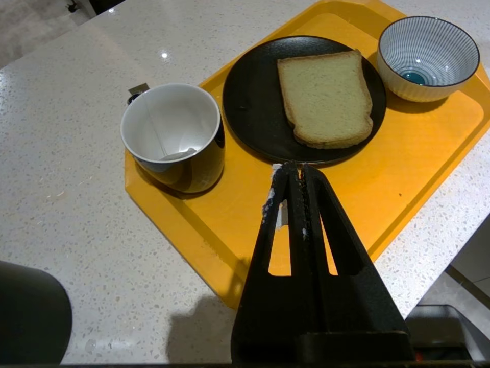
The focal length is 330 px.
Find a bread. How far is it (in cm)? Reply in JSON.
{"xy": [325, 95], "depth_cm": 40.5}
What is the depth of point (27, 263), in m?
0.347
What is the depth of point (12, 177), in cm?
39.3
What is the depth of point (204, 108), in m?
0.322
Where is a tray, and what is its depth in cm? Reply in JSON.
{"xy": [387, 180], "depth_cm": 37.8}
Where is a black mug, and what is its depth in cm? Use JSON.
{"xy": [171, 123], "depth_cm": 34.8}
